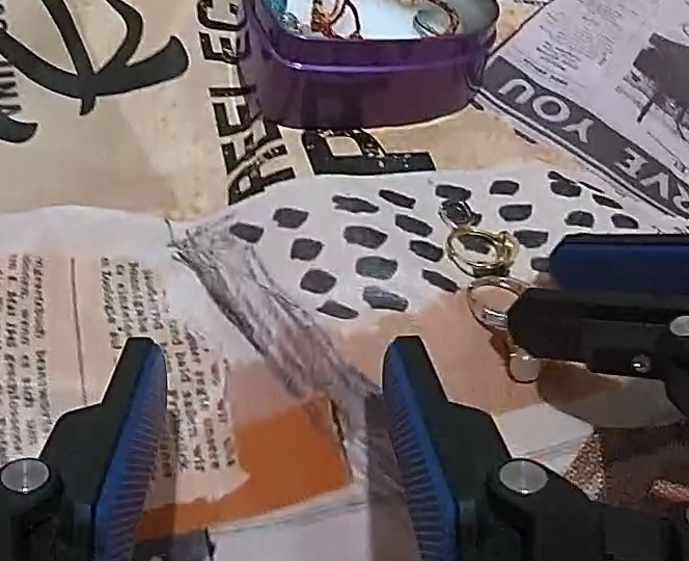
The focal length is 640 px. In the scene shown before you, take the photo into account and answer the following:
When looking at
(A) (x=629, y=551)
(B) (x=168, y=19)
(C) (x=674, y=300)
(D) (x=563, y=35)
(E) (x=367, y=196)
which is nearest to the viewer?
(A) (x=629, y=551)

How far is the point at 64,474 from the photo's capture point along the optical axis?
0.267ft

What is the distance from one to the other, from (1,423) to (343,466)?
0.274ft

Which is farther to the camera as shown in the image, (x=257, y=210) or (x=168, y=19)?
(x=168, y=19)

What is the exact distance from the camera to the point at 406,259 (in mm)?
180

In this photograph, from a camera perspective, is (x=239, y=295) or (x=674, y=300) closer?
(x=674, y=300)

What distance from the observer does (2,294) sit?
0.511ft

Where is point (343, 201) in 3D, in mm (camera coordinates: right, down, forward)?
(0, -24, 190)

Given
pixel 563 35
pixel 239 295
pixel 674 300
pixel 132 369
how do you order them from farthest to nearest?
pixel 563 35, pixel 239 295, pixel 674 300, pixel 132 369

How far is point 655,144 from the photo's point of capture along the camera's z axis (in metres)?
0.242

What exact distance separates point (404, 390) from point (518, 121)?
0.168 meters

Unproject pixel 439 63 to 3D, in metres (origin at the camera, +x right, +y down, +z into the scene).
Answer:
(0.034, -0.073, 0.209)

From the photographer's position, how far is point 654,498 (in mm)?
138

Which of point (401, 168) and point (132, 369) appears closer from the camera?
point (132, 369)

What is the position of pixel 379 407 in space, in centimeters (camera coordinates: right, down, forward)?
(0.8, 3.0, 14.9)

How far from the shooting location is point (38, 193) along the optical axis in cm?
18.7

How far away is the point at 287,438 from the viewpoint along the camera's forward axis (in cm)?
15.0

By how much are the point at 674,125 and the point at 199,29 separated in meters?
0.213

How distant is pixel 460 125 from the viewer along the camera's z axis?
226 mm

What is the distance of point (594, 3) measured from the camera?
30.6cm

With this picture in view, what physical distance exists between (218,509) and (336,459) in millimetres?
30

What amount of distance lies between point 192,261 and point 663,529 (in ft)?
0.464

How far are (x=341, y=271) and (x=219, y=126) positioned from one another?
82 millimetres
